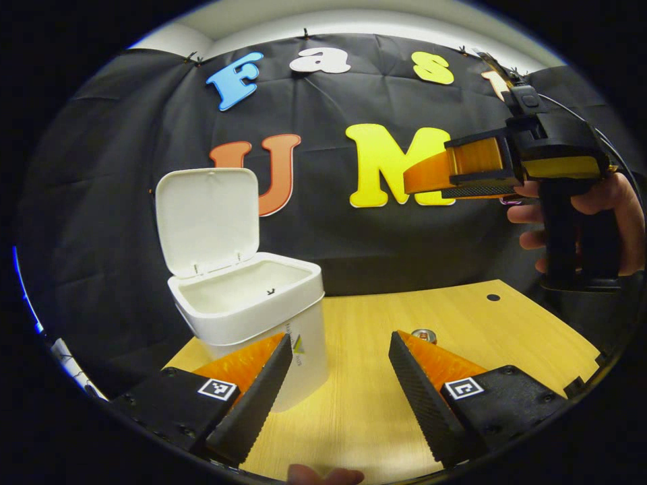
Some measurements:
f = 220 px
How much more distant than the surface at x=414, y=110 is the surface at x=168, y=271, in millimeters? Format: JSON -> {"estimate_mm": 127}
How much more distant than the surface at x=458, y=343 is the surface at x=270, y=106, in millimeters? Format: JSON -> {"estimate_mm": 186}
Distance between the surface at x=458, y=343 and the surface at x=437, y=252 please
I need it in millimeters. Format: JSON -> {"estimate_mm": 344}
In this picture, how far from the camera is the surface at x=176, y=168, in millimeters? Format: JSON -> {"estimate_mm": 618}
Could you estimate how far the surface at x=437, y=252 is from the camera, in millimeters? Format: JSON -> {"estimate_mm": 638}
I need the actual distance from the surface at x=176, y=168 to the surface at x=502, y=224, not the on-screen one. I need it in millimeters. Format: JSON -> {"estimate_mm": 1230}
